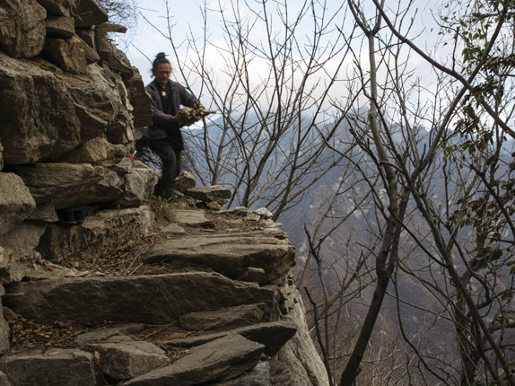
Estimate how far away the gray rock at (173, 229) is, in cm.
519.9
